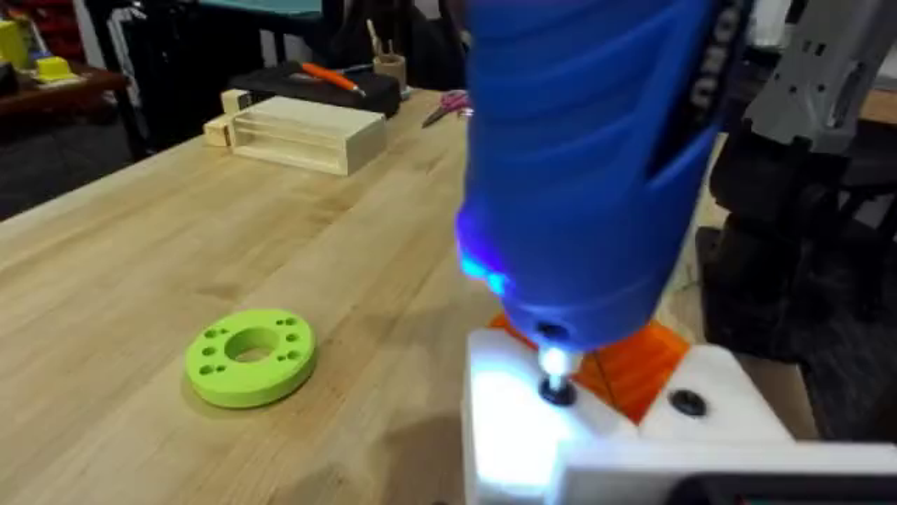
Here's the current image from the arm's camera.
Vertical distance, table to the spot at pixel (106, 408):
0 mm.
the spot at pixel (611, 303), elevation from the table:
223 mm.
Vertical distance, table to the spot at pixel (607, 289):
227 mm.
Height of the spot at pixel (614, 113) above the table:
259 mm.
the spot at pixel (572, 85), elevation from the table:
262 mm.
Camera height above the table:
281 mm.
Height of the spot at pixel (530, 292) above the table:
223 mm.
